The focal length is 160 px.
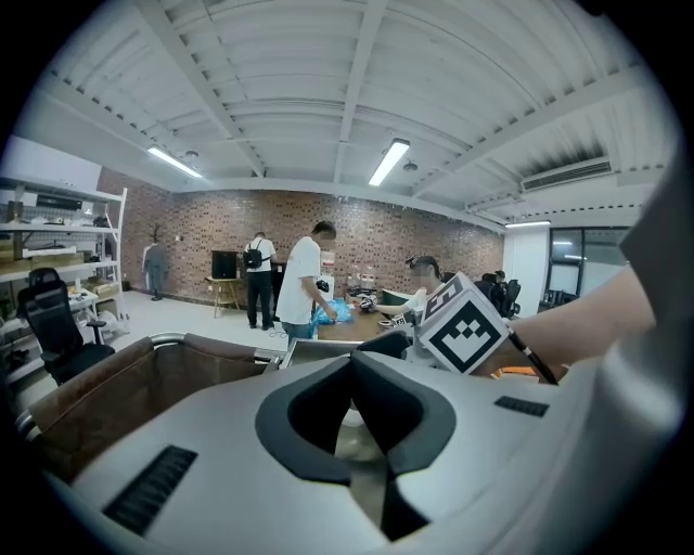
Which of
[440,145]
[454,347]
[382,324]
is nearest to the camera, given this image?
[454,347]

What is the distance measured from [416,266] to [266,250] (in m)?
2.133

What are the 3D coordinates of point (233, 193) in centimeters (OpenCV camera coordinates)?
(-235.4, -165.2, 274.9)

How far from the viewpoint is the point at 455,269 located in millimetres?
3700

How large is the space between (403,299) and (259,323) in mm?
2553

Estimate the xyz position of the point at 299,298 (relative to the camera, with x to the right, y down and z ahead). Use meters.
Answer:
(-0.354, 0.179, 1.150)

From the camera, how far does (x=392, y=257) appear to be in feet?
11.185

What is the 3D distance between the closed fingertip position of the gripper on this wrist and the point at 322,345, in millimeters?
215

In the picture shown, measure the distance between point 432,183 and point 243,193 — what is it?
3.678 meters

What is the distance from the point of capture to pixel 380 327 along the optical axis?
47.03 inches

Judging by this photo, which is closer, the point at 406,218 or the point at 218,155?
the point at 218,155

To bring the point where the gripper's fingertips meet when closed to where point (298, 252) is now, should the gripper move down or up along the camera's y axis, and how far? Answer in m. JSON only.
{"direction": "up", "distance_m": 0.216}

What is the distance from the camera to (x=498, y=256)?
395.1cm

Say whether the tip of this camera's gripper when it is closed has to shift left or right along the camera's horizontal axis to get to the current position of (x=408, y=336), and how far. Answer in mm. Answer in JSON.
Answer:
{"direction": "right", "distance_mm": 79}

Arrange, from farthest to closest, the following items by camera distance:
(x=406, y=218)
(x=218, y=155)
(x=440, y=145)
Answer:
1. (x=406, y=218)
2. (x=218, y=155)
3. (x=440, y=145)

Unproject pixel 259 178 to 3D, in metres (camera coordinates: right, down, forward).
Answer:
(-1.793, -1.932, 2.788)

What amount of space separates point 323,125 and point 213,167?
256.1cm

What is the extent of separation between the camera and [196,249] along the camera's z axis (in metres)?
2.718

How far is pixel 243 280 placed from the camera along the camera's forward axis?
2851mm

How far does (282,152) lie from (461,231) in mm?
4308

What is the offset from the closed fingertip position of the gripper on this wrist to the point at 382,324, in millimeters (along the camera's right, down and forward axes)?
(241, 325, 1068)

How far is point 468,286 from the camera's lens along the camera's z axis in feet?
0.417

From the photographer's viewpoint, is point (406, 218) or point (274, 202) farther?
point (406, 218)

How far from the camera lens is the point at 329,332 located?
1089 mm

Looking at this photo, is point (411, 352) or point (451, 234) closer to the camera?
point (411, 352)

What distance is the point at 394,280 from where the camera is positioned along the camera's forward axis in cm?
346.7

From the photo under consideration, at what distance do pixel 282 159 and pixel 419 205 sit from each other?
9.646 feet
